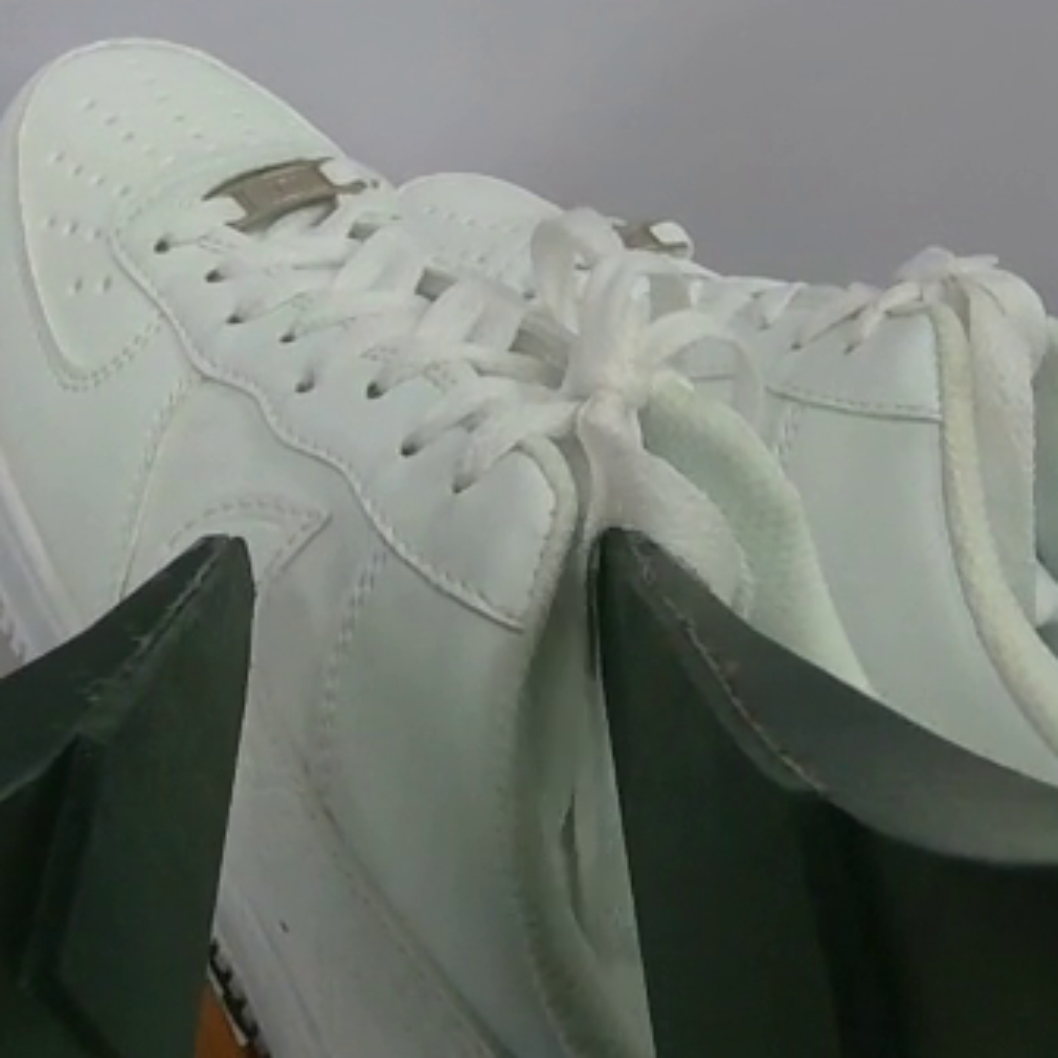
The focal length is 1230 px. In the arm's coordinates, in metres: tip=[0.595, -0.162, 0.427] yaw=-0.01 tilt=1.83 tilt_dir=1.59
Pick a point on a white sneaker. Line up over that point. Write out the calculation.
White sneaker: pixel (196, 328)
Spot straight below the gripper: (419, 564)
Gap right in the image ≈ -0.038 m
Gap up in the image ≈ 0.063 m
Image right, in the arm's axes = (cos(yaw), sin(yaw)) = (cos(-0.01), sin(-0.01)) = (1.000, -0.010)
Image up, in the arm's axes = (-sin(yaw), cos(yaw)) = (0.010, 1.000)
Move = gap right × image right + gap up × image up = -0.038 × (1.000, -0.010) + 0.063 × (0.010, 1.000) = (-0.037, 0.063) m
Target = tip + move = (0.595, -0.162) + (-0.037, 0.063) = (0.558, -0.099) m
Length of the move = √((-0.037)² + 0.063²) = 0.073 m
Lined up already (within 0.02 m)? 0.073 ≥ 0.02, so no
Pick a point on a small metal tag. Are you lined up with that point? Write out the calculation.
Small metal tag: pixel (274, 193)
Spot straight below the gripper: (419, 564)
Gap right in the image ≈ -0.028 m
Gap up in the image ≈ 0.094 m
Image right, in the arm's axes = (cos(yaw), sin(yaw)) = (cos(-0.01), sin(-0.01)) = (1.000, -0.010)
Image up, in the arm's axes = (-sin(yaw), cos(yaw)) = (0.010, 1.000)
Move = gap right × image right + gap up × image up = -0.028 × (1.000, -0.010) + 0.094 × (0.010, 1.000) = (-0.027, 0.094) m
Target = tip + move = (0.595, -0.162) + (-0.027, 0.094) = (0.568, -0.068) m
Length of the move = √((-0.027)² + 0.094²) = 0.098 m
Lined up (within 0.02 m)? 0.098 ≥ 0.02, so no
